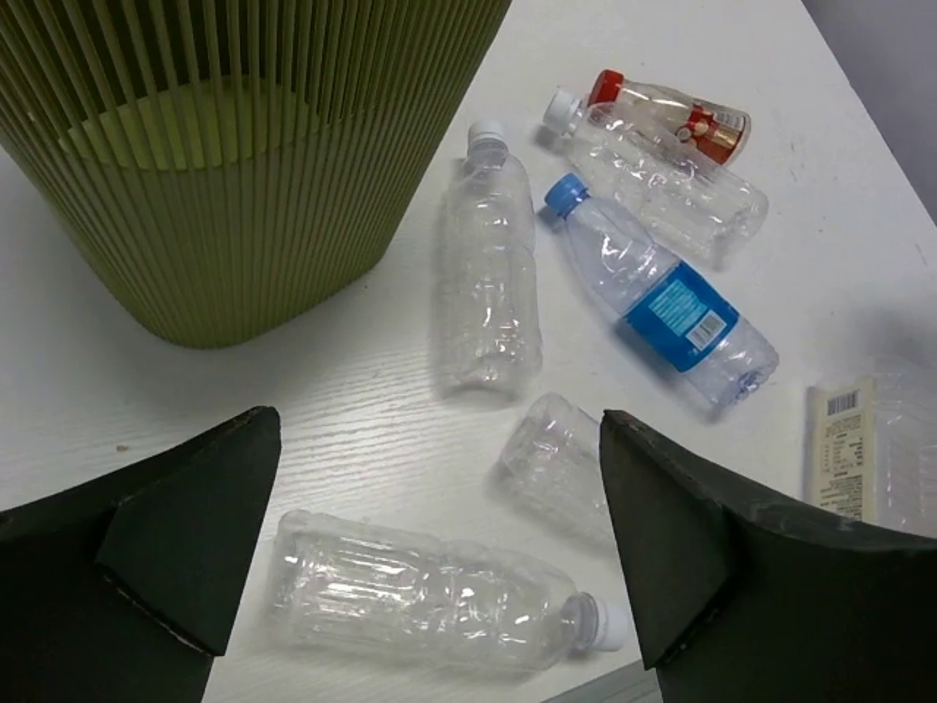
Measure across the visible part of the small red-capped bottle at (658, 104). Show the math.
Real size ≈ 15.0 cm
Opposite edges: (597, 77), (744, 143)
Size in pixels = √((744 − 597)² + (143 − 77)²) = 161 px
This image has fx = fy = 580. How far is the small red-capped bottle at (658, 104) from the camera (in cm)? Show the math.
Depth = focal length × real size ÷ size in pixels = 580 × 15.0 ÷ 161 = 54.0 cm
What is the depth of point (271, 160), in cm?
22.6
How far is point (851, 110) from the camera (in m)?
0.70
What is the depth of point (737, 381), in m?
0.43
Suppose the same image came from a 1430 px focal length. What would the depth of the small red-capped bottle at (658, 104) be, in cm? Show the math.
Depth = focal length × real size ÷ size in pixels = 1430 × 15.0 ÷ 161 = 133.2 cm
